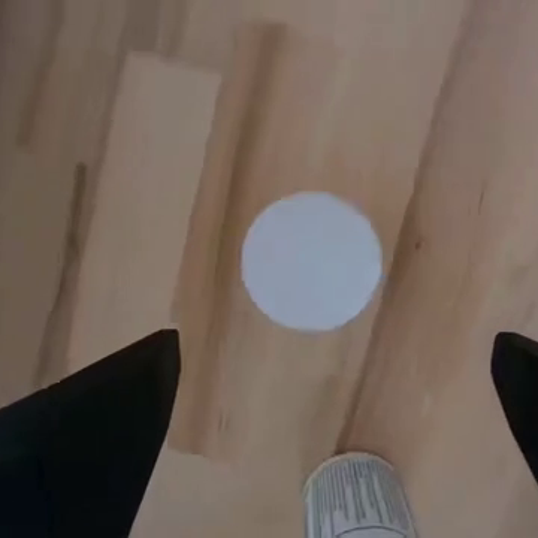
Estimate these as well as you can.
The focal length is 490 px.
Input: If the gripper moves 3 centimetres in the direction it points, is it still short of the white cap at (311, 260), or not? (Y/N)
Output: Y.
